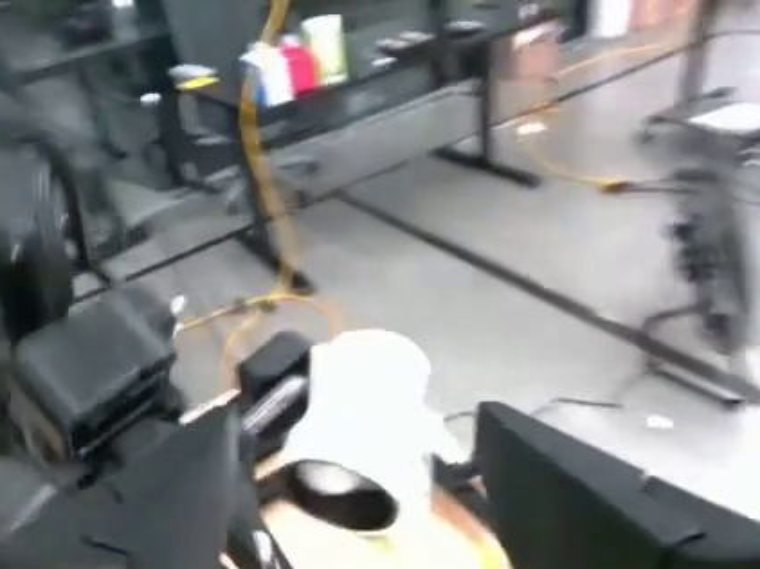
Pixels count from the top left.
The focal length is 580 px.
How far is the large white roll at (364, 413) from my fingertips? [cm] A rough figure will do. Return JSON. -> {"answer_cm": 37}
